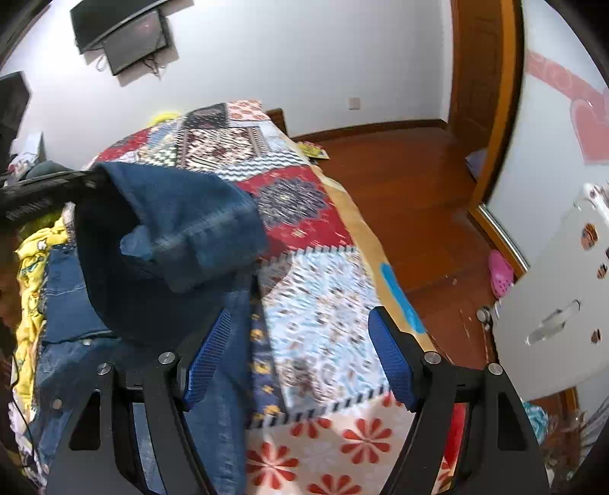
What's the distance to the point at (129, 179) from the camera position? 14.3 centimeters
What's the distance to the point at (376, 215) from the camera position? 103.4 centimeters
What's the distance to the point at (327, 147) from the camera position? 148.7 centimeters
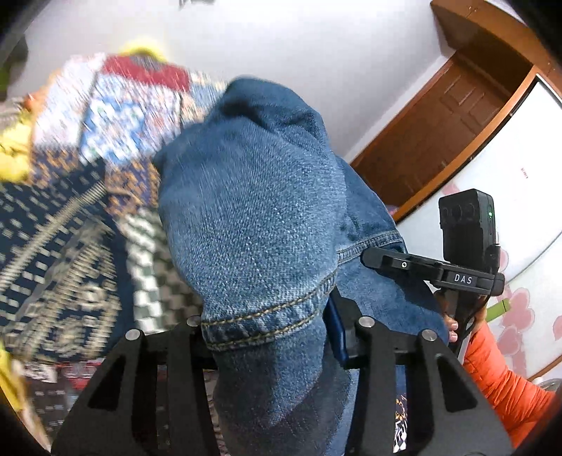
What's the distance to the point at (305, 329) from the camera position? 7.6 centimeters
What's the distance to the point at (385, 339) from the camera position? 6.8 centimeters
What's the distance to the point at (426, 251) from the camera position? 108.4 centimeters
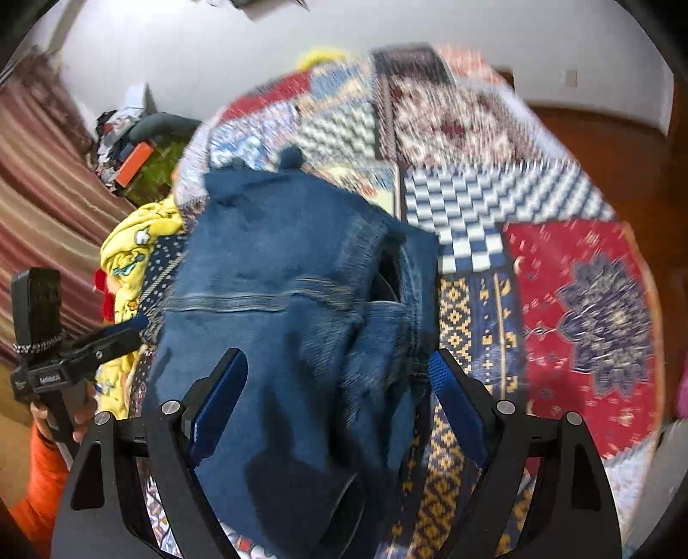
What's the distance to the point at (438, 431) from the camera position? 13.4 centimeters
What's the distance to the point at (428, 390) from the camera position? 15.2 centimeters
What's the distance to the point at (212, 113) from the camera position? 125.0 centimeters
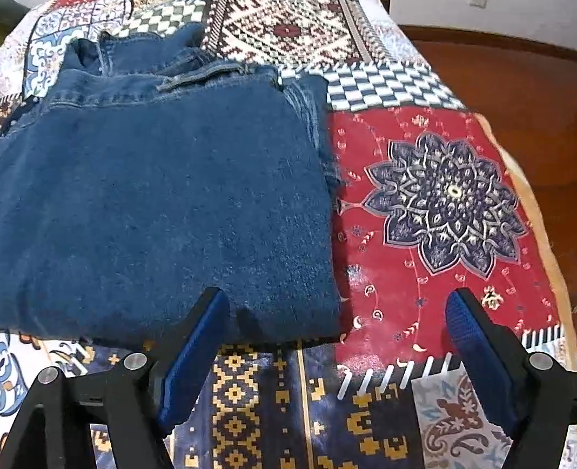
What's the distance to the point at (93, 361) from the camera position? 16.4 centimeters
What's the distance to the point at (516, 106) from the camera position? 99.6 centimeters
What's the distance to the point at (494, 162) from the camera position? 22.3 centimeters
